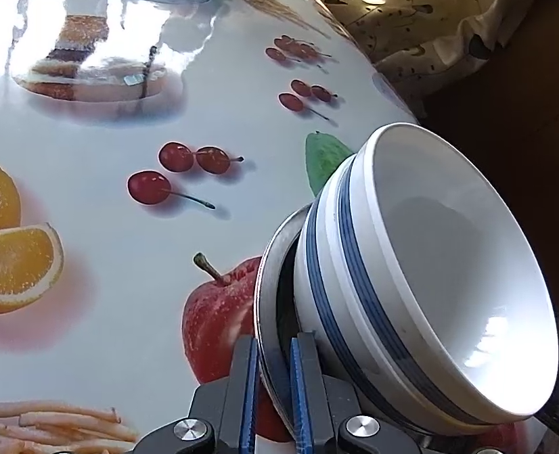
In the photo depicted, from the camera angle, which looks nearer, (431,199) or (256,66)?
(431,199)

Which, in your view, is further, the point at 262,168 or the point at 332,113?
the point at 332,113

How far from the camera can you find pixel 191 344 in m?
0.15

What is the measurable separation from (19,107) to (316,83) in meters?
0.23

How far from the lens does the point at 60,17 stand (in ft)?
0.67

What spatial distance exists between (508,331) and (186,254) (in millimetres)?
143

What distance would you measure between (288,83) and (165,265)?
0.19 metres

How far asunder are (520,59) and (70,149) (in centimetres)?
102.8

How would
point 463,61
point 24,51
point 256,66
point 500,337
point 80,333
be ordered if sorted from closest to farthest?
point 80,333, point 500,337, point 24,51, point 256,66, point 463,61

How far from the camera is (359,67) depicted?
0.39 meters

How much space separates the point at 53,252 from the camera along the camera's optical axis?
0.14 metres

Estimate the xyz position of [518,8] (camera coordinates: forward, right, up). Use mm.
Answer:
(787, 582, 535)

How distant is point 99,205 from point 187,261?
0.04 metres

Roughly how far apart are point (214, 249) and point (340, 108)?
7.31 inches

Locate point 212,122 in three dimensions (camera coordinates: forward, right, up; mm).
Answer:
(227, -37, 59)

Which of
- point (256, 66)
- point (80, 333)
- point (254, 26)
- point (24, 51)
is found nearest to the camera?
point (80, 333)

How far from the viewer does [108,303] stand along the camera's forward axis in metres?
0.14

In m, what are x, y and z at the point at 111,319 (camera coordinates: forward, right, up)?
(0.140, -0.061, -0.033)

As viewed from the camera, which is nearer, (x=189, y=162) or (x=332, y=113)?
(x=189, y=162)

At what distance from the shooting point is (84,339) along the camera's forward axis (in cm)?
13.0

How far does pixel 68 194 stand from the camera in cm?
15.5

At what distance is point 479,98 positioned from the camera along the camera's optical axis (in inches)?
36.31

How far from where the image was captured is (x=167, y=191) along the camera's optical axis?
0.18 metres
